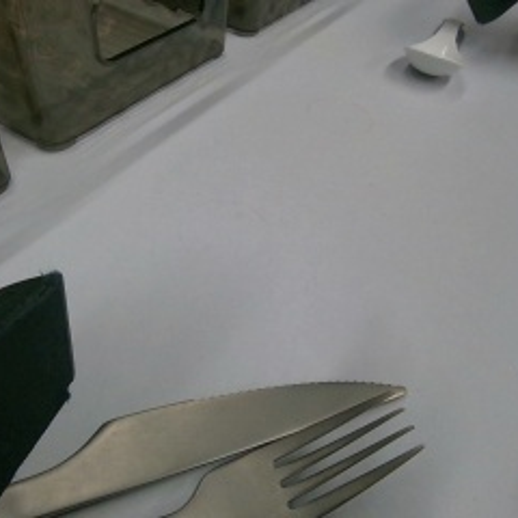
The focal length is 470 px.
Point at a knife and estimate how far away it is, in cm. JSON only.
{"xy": [156, 443], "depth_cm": 13.9}
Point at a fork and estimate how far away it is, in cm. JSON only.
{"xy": [257, 486], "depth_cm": 13.4}
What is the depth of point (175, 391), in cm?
15.2
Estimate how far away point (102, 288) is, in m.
0.175
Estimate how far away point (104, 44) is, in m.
0.296
